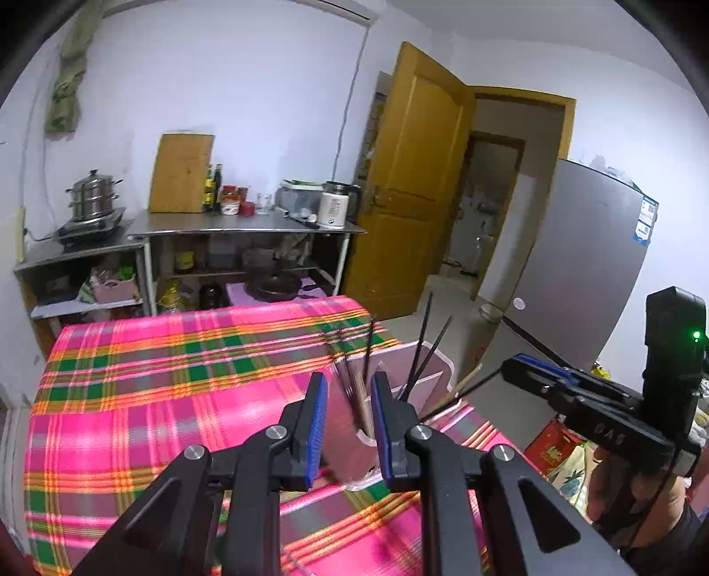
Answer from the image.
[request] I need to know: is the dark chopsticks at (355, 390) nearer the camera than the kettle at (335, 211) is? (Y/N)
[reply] Y
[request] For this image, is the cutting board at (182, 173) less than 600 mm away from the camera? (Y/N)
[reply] N
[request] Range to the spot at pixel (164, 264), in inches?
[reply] 46.4 in
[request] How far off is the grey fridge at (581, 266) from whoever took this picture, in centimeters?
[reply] 75.8 cm
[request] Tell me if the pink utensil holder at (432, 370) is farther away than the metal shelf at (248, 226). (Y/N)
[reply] N
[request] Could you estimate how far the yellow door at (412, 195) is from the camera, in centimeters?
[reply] 162.9 cm
